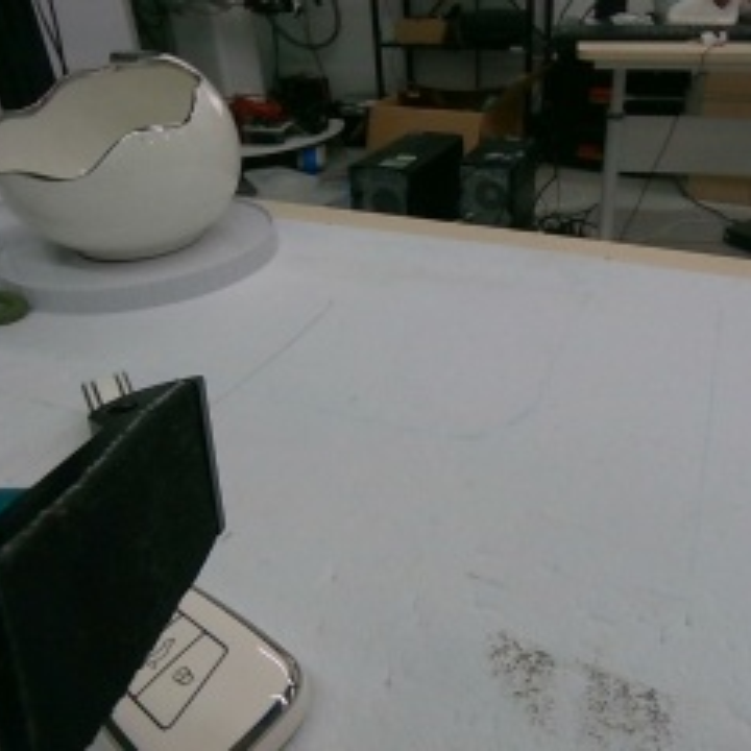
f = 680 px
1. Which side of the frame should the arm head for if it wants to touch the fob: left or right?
Left
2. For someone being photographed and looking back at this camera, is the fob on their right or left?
Right
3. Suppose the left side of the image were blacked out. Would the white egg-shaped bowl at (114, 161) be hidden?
Yes
